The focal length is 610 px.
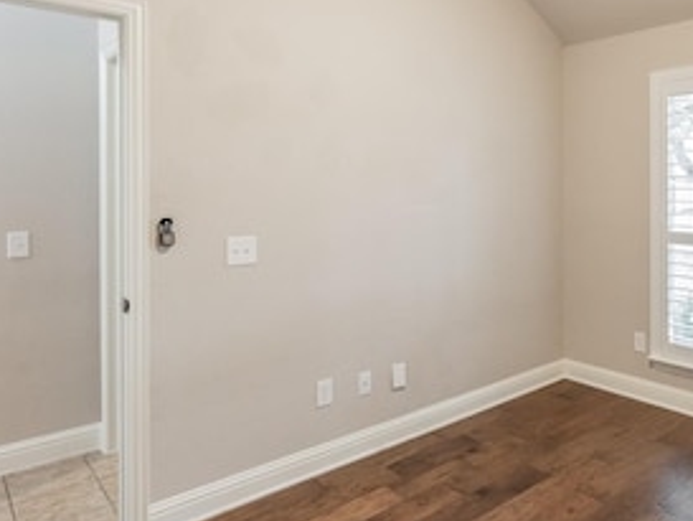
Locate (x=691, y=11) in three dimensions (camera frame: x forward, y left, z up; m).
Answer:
(2.99, -1.96, 1.42)

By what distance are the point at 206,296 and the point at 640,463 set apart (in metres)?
2.16

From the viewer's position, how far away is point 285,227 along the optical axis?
300 cm

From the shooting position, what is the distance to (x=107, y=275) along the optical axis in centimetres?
349

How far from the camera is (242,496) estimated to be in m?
3.00

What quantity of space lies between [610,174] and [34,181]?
126 inches

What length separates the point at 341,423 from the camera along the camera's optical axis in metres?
3.25

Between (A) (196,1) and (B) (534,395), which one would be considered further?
(B) (534,395)

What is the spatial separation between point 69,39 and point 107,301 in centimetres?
135

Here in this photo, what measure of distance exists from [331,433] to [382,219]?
3.53 ft

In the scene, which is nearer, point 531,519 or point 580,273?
point 531,519

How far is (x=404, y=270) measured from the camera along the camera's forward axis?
3388 millimetres

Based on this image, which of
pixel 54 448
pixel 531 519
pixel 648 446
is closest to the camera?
pixel 531 519

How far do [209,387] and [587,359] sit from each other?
7.97ft

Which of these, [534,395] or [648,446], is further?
[534,395]

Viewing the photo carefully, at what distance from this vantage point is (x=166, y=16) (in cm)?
263

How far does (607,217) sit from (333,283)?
1871 millimetres

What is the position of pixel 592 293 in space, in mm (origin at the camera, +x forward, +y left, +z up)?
(3900, -1679, -233)

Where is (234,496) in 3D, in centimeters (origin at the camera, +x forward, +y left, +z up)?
(298, 41, -99)

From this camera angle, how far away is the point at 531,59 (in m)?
3.76

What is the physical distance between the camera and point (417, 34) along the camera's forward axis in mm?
3261

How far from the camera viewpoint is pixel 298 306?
308cm

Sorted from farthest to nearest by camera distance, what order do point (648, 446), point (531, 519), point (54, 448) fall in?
point (54, 448), point (648, 446), point (531, 519)
